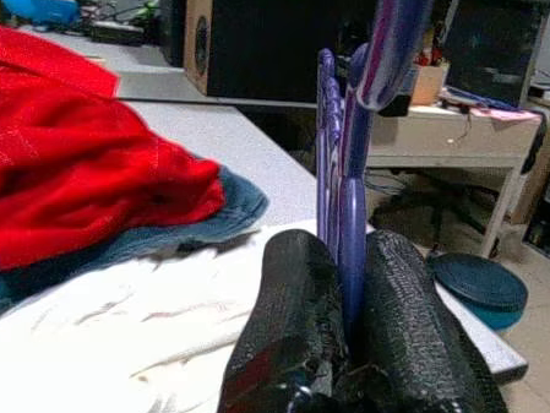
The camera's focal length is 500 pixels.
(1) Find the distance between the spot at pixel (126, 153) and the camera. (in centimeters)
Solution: 33.6 cm
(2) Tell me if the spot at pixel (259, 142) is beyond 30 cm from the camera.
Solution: Yes
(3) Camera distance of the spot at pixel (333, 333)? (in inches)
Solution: 2.7 in
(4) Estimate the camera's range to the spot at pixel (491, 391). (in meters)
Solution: 0.059 m
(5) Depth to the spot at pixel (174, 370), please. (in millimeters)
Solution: 281 mm
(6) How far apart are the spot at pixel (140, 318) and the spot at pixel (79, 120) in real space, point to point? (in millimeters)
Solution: 140 mm
